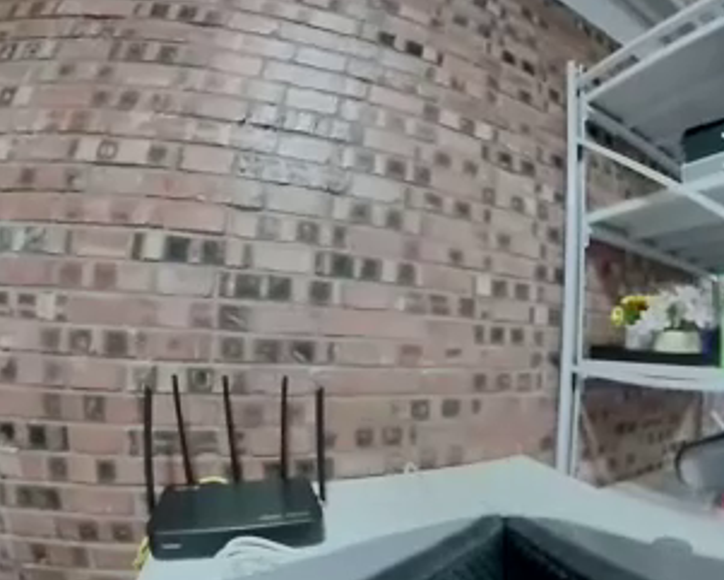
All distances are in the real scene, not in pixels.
<question>Next, the distance between the spot at pixel (282, 470) and the spot at pixel (220, 107).</question>
<answer>0.718 m</answer>
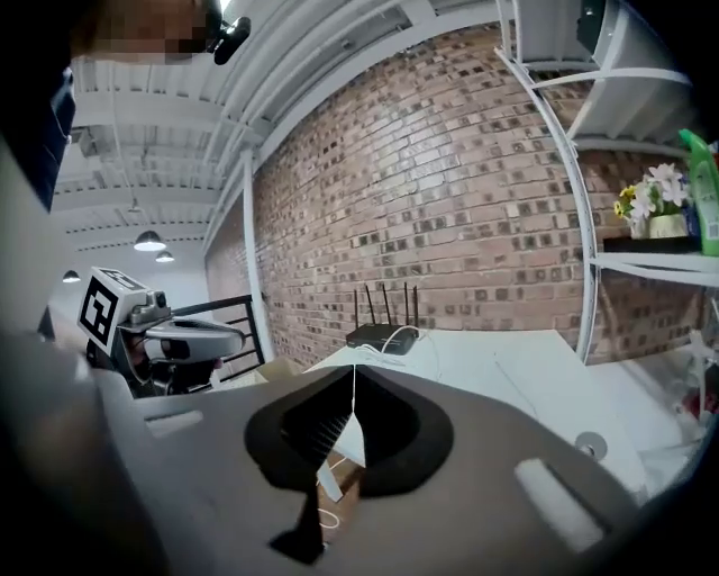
<question>Next, the distance between the spot at pixel (300, 216) and the spot at pixel (301, 352).</question>
<answer>1.095 m</answer>
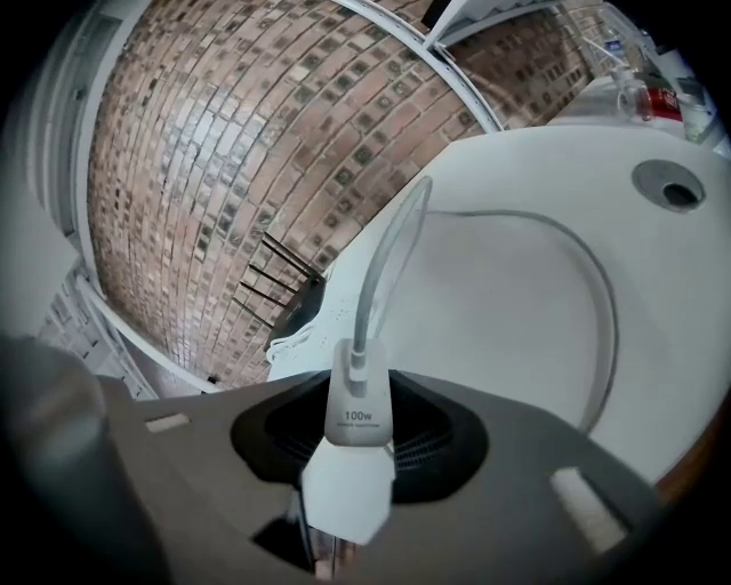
<question>Next, the distance between the spot at pixel (346, 181) and the spot at pixel (270, 171).</question>
<answer>0.226 m</answer>
